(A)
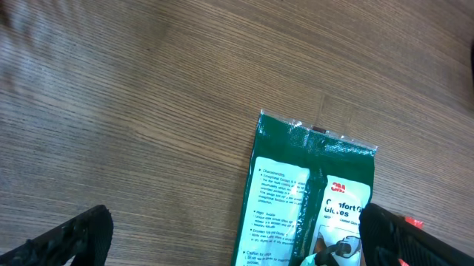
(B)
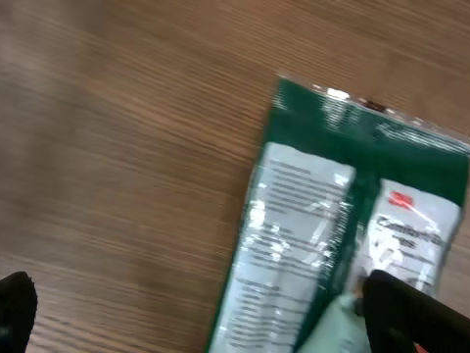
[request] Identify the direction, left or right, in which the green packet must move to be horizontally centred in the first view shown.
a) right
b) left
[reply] b
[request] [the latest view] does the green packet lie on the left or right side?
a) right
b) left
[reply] a
